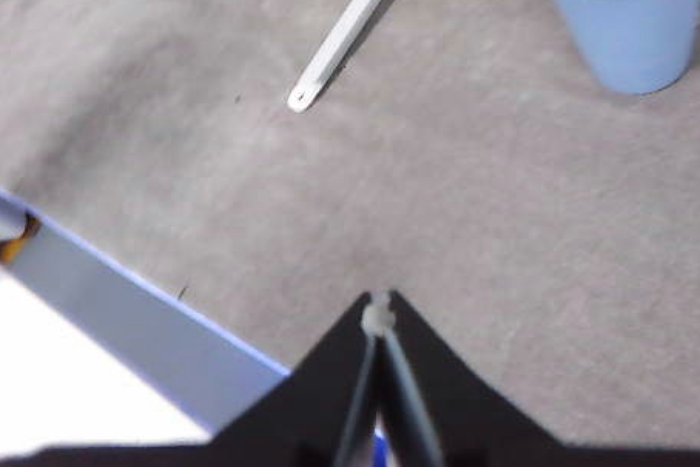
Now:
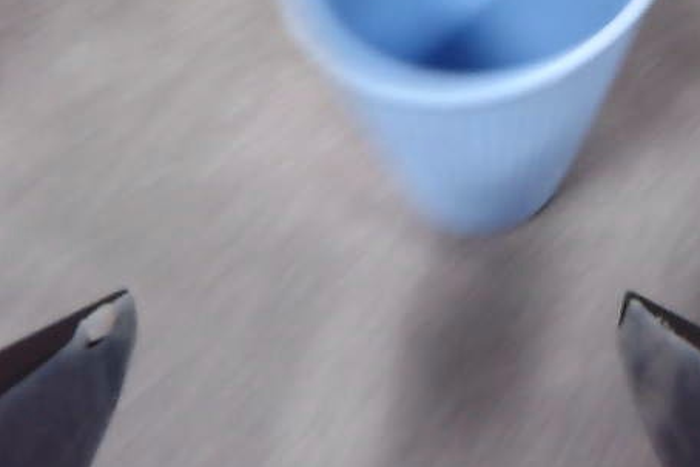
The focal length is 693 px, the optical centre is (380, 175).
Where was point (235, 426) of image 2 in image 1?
[504, 195]
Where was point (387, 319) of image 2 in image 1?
[585, 141]
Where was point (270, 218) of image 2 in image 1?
[515, 97]
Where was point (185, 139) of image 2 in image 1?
[463, 62]
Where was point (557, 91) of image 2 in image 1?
out of view
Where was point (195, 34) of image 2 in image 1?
[463, 6]
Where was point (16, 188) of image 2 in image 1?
[371, 95]
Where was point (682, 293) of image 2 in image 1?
out of view
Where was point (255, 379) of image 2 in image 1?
[513, 174]
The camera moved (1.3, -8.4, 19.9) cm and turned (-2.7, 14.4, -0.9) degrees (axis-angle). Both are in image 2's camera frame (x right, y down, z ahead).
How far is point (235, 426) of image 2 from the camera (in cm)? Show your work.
In image 1: (504, 195)
Lens distortion: small
Without the rotation = (504, 195) rotated by (2.7, -14.4, 0.9) degrees = (328, 163)
Disparity in y = 163 - 426 = -263 px
Pixels from centre = 163 - 175 = -12 px
Depth = (focal length * move down - pixels from centre * move ahead) / disparity = (693 * (-8.4) - (-12) * 19.9) / (-263) = (-5821.2 - (-238.8)) / (-263) = -5582.4 / (-263) = 21.2 cm
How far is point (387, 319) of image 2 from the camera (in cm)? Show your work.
In image 1: (585, 141)
Lens distortion: small
Without the rotation = (585, 141) rotated by (2.7, -14.4, 0.9) degrees = (406, 112)
Disparity in y = 112 - 319 = -207 px
Pixels from centre = 112 - 175 = -63 px
Depth = (focal length * move down - pixels from centre * move ahead) / disparity = (693 * (-8.4) - (-63) * 19.9) / (-207) = (-5821.2 - (-1253.7)) / (-207) = -4567.5 / (-207) = 22.1 cm
